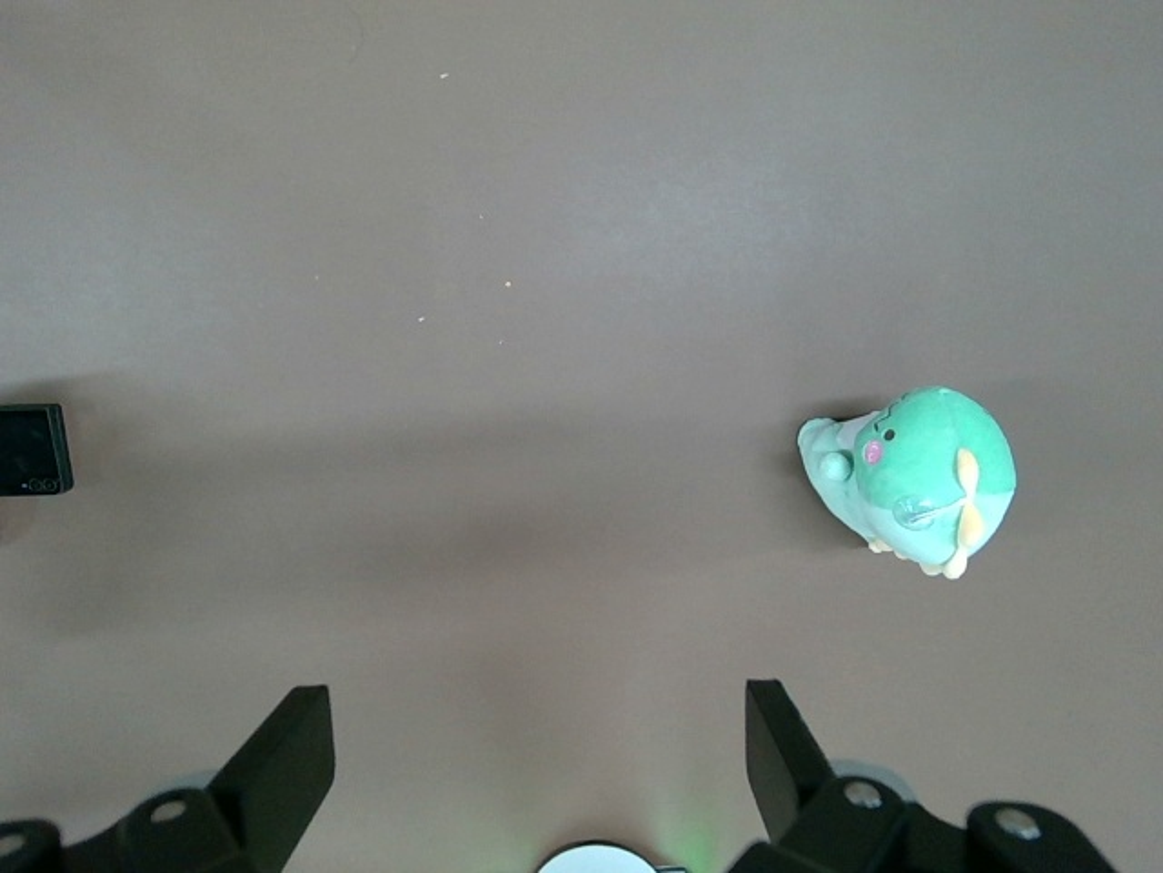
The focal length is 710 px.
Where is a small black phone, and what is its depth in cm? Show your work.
Location: (33, 446)
Edge pixels: (37, 404), (37, 495)
Apparent span = 495 - 404 = 91 px
True span ~ 8.5 cm
Depth = focal length * true span / apparent span = 710 * 8.5 / 91 = 66.3 cm
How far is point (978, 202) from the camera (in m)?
0.591
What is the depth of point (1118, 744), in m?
0.682
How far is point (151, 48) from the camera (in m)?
0.581
